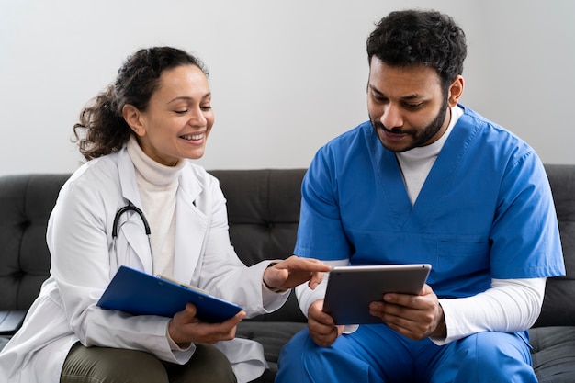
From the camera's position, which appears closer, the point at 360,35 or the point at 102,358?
the point at 102,358

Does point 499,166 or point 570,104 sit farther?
point 570,104

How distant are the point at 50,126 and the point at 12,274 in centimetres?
65

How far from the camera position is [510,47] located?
267 centimetres

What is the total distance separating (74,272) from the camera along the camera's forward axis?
173cm

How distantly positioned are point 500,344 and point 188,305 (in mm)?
674

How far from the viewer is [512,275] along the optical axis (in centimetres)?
171

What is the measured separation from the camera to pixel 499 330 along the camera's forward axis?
1.67m

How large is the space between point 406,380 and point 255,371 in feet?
1.23

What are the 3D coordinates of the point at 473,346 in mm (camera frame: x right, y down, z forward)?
(400, 334, 1576)

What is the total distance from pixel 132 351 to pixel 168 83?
68 centimetres

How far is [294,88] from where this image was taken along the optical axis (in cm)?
272

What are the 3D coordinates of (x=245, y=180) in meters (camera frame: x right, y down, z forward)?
(-0.14, -0.04, 2.42)

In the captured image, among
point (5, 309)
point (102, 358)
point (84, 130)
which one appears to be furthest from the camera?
point (84, 130)

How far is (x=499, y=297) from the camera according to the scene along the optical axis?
166 centimetres

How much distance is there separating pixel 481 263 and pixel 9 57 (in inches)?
75.6

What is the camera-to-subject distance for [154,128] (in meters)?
1.88

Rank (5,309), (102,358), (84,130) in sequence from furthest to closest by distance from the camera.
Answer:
1. (84,130)
2. (5,309)
3. (102,358)

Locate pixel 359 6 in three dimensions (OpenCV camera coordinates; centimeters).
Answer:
(26, -67, 267)

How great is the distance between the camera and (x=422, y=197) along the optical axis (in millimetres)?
1803

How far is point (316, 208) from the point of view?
6.27ft

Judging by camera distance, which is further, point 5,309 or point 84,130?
point 84,130

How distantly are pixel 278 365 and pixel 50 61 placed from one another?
157 centimetres
